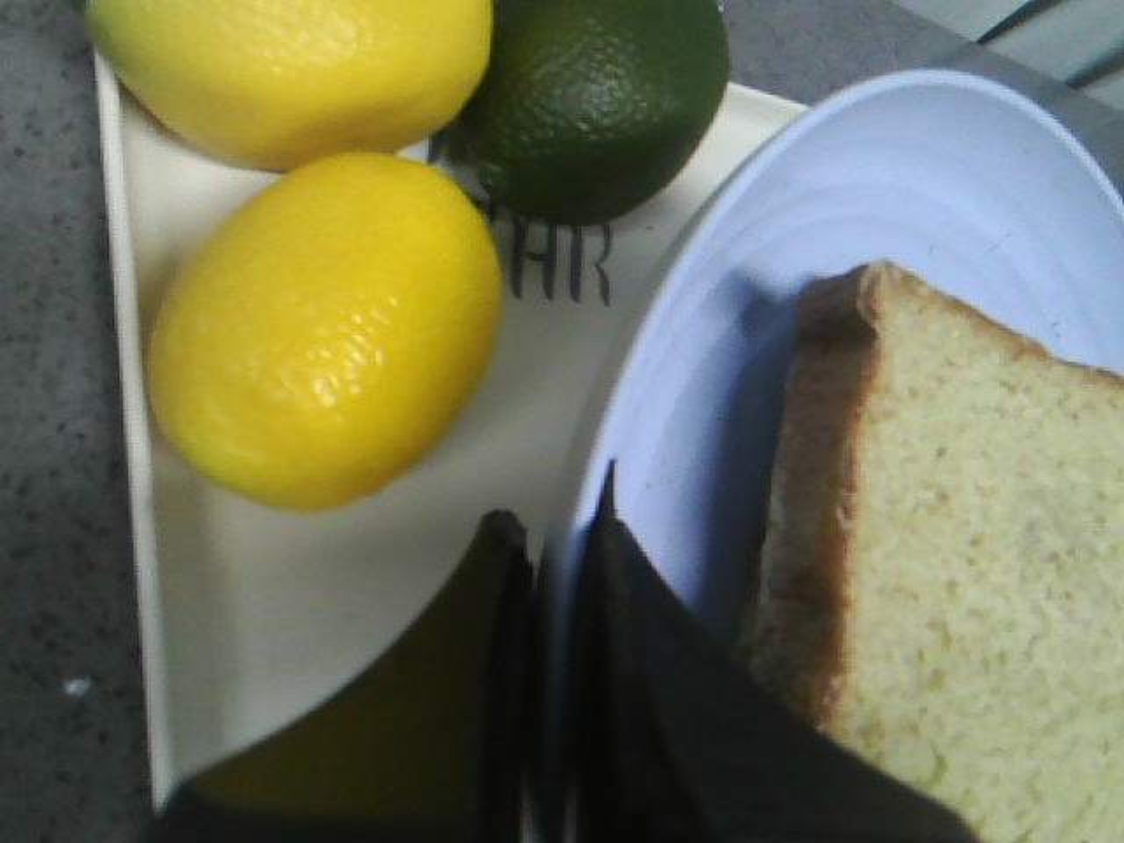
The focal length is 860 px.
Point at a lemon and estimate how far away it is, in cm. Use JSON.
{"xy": [322, 343], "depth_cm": 14.5}
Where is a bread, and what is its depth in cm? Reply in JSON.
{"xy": [938, 613], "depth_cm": 14.0}
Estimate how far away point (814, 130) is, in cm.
14.4
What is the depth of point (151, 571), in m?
0.150
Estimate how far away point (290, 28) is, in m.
0.153
